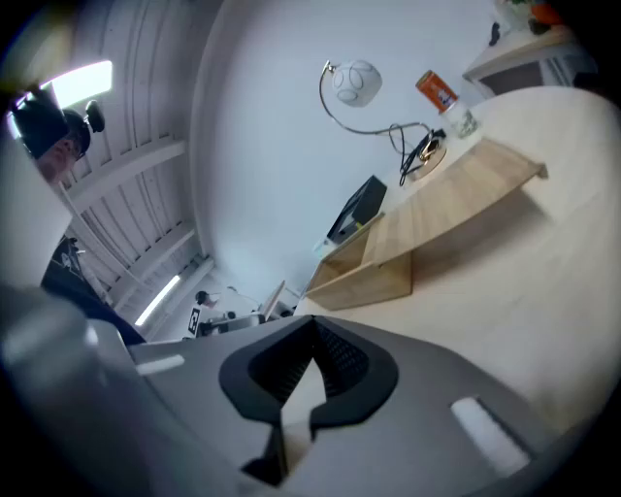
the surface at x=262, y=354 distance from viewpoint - 6 centimeters
